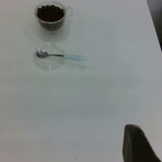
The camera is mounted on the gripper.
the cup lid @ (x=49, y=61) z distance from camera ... 57 centimetres
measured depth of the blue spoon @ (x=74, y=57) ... 58 centimetres
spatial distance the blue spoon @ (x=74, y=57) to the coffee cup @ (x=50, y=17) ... 13 centimetres
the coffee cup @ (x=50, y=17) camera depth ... 56 centimetres
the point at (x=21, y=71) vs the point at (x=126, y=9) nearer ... the point at (x=21, y=71)
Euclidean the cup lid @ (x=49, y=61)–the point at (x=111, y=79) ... 18 centimetres
